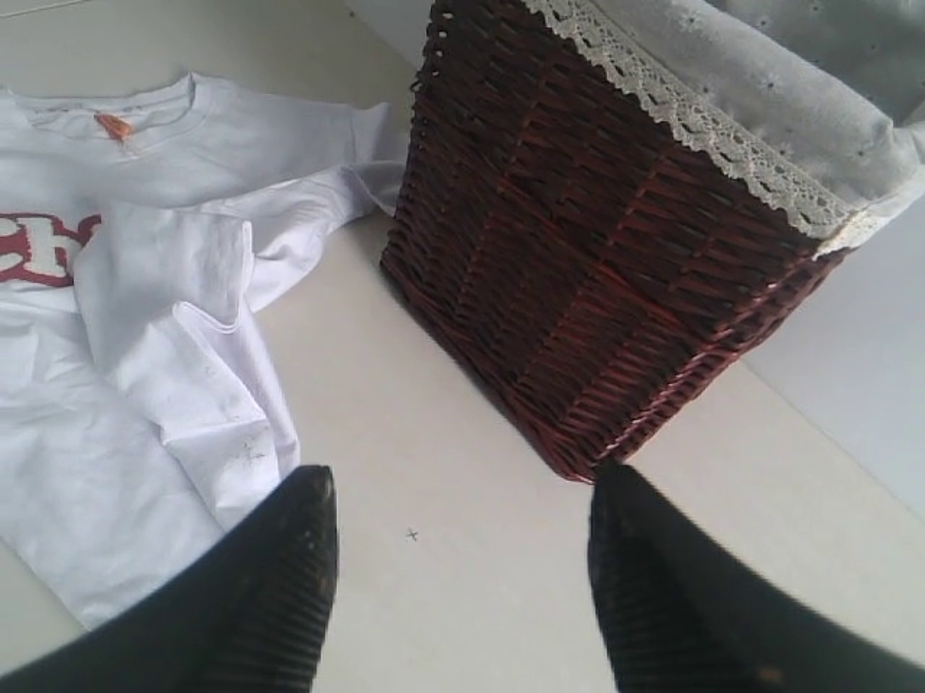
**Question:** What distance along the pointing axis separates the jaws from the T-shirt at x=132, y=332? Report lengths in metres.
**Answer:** I'd say 0.363 m.

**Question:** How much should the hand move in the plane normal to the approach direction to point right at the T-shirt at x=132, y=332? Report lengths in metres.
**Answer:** The sideways and vertical offset from the gripper's axis to the T-shirt at x=132, y=332 is 0.223 m to the left and 0.109 m down.

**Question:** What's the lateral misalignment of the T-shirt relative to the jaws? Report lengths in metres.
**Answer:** 0.223 m to the left to line up with the T-shirt.

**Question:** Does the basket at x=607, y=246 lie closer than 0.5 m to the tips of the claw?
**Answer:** Yes

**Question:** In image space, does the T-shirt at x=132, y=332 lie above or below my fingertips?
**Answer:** In the image, the T-shirt at x=132, y=332 is above the fingertips.

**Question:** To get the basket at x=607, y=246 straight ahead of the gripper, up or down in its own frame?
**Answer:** In the end effector's frame, pointing straight at the basket at x=607, y=246 requires the gripper to move down.

